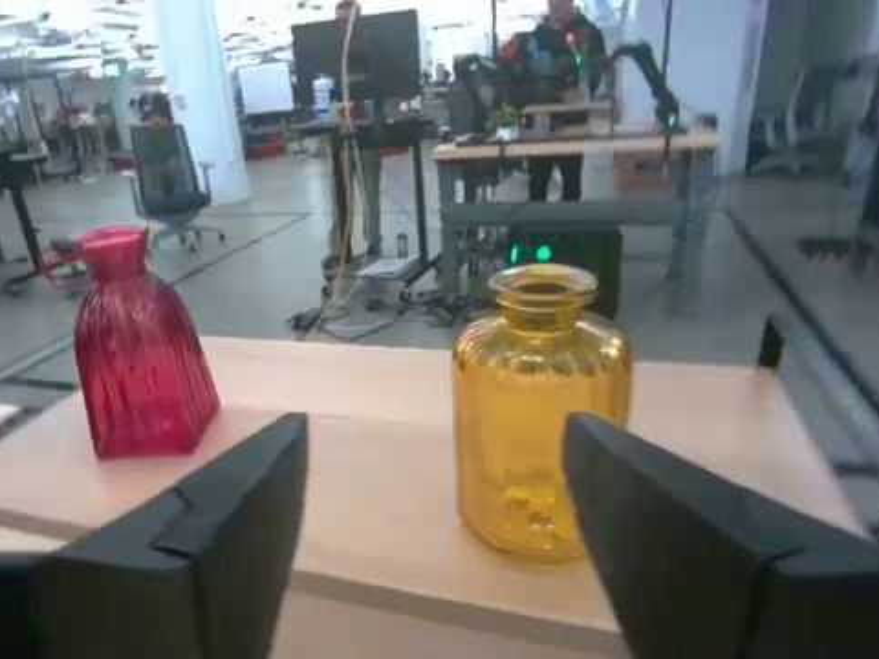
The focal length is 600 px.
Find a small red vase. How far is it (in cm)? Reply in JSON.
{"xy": [149, 390], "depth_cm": 28.6}
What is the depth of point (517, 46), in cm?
286.3
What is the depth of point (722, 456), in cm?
25.8
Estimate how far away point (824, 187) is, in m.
4.84
